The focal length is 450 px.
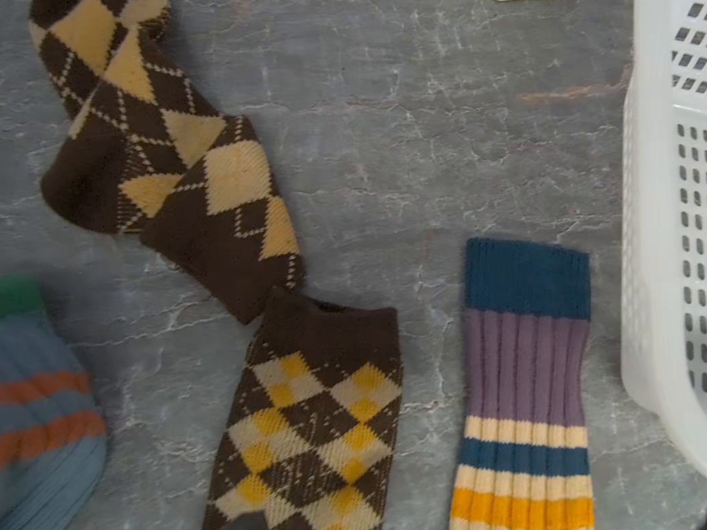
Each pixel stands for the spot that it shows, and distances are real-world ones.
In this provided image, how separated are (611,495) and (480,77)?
250mm

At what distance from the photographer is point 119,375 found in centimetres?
25.3

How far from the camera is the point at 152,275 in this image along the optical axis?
0.883 feet

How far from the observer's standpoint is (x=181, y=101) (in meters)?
0.273

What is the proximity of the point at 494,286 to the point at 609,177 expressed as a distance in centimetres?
10.9

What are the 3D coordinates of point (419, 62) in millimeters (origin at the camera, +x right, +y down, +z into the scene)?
(46, -125, 302)

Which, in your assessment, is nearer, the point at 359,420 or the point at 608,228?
the point at 359,420

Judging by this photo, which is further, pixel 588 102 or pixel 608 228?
pixel 588 102

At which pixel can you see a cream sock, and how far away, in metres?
(519, 515), 0.205 metres

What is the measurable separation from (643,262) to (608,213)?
5.17 inches

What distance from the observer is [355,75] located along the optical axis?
11.89 inches

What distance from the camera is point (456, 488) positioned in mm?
215

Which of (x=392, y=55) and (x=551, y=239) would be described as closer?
(x=551, y=239)

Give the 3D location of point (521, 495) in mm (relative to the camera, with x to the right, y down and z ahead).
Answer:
(82, 107, 208)

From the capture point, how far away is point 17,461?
0.200 meters

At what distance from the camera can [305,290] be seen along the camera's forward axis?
0.849 ft

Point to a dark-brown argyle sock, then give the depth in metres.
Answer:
(310,478), 0.221 metres

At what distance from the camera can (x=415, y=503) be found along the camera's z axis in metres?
0.220

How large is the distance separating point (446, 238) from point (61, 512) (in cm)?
21.1
